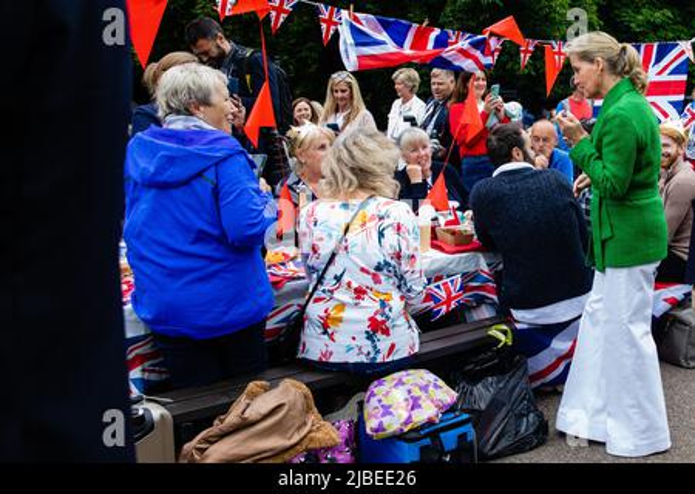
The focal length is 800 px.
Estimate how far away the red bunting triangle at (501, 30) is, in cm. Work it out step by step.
Endpoints: (484, 33), (514, 18)
Physical size ~ 32.0 cm
Apparent size = sqrt((514 - 484)**2 + (33 - 18)**2) = 34 px
Distance from the camera = focal length * physical size / apparent size = 800 * 32.0 / 34 = 752.9 cm
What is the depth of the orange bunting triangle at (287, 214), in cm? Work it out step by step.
Endpoints: (285, 182), (282, 237)
Physical size ~ 35.0 cm
Apparent size = sqrt((285 - 282)**2 + (237 - 182)**2) = 55 px
Distance from the camera = focal length * physical size / apparent size = 800 * 35.0 / 55 = 509.1 cm
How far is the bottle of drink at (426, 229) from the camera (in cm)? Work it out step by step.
Endpoints: (425, 199), (425, 252)
Physical size ~ 31.1 cm
Apparent size = 252 - 199 = 53 px
Distance from the camera = focal length * physical size / apparent size = 800 * 31.1 / 53 = 469.4 cm
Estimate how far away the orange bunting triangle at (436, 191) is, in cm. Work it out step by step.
Endpoints: (440, 172), (446, 211)
Physical size ~ 26.6 cm
Apparent size = sqrt((446 - 440)**2 + (211 - 172)**2) = 39 px
Distance from the camera = focal length * physical size / apparent size = 800 * 26.6 / 39 = 545.6 cm
